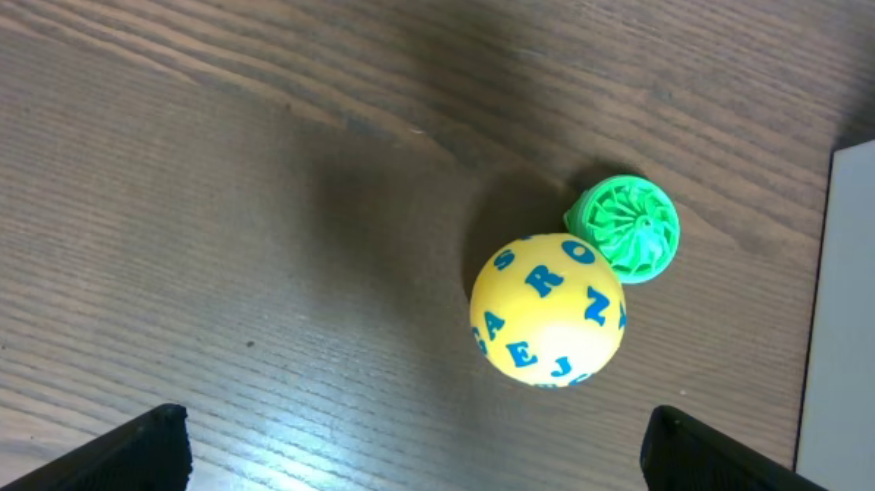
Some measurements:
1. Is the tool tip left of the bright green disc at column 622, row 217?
yes
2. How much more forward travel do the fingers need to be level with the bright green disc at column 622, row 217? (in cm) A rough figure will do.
14cm.
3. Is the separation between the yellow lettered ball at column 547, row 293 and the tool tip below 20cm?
yes
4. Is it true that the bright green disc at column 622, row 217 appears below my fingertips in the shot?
No.
